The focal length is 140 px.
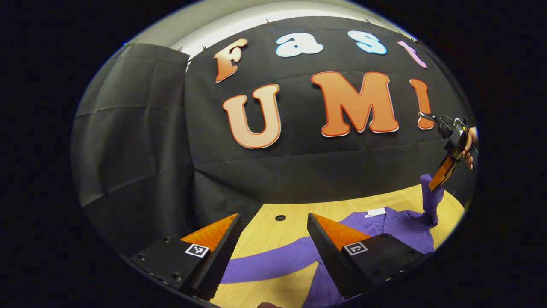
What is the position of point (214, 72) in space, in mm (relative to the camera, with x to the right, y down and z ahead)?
(-372, -610, 650)

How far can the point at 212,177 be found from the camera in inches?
33.66

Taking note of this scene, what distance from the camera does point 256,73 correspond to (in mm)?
579

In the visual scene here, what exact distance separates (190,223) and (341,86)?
122.9 centimetres

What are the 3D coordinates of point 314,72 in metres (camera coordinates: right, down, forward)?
(0.191, -0.441, 0.490)

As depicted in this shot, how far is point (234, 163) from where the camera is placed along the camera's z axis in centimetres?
79.0

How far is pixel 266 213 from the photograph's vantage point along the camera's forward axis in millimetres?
681

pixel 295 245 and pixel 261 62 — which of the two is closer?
pixel 295 245

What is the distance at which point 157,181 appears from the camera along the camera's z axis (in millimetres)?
535

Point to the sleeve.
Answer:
(429, 196)

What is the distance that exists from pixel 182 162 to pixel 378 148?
1111 mm

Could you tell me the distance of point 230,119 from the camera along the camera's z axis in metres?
0.70

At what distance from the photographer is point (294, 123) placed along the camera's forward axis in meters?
0.61

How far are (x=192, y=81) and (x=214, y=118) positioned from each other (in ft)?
1.35

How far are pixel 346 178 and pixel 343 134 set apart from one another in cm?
26.3

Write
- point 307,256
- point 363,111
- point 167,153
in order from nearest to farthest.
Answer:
1. point 307,256
2. point 363,111
3. point 167,153

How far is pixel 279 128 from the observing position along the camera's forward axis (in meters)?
0.64

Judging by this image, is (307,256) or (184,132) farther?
(184,132)
